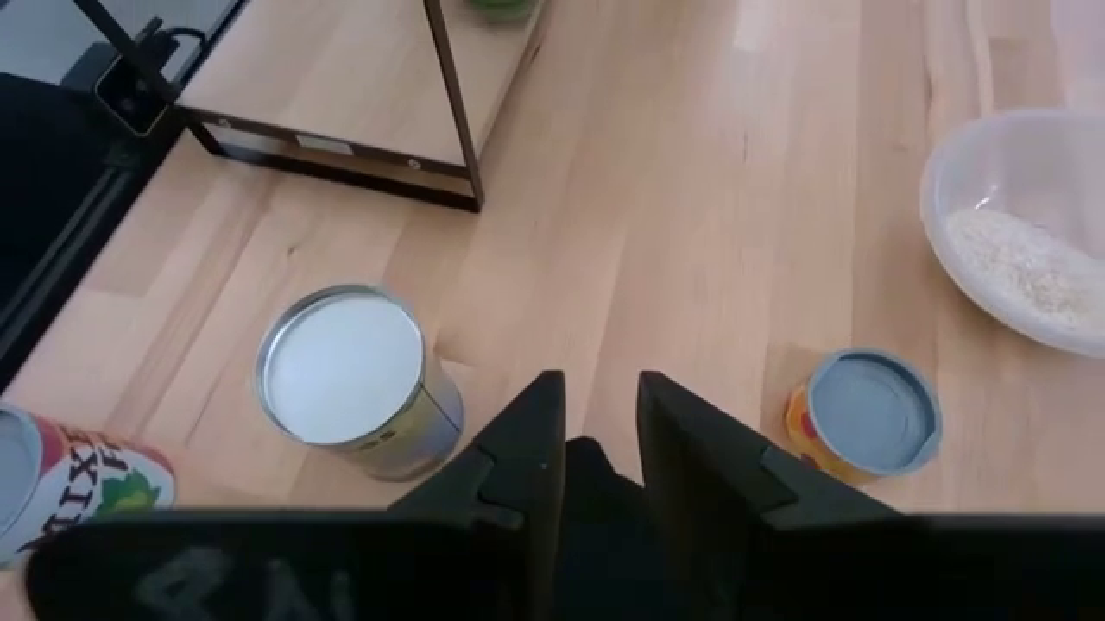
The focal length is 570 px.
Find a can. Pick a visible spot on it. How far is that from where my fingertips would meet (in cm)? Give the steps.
Where the fingertips would meet: at (606, 406), depth ~ 10.9 cm
Can: at (358, 394), depth ~ 22.1 cm
Forward = object depth - fingertip depth = 22.1 - 10.9 = 11.2 cm
Right of the fingertips ~ -8.6 cm
Down from the fingertips ~ 1.4 cm
Distance = sqrt(forward**2 + right**2 + down**2) = sqrt(11.2**2 + (-8.6)**2 + 1.4**2) = 14.2 cm
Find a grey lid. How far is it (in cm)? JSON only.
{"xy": [872, 399], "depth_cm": 28.3}
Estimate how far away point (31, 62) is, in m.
0.436
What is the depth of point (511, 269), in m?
0.349
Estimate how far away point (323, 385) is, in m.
0.223
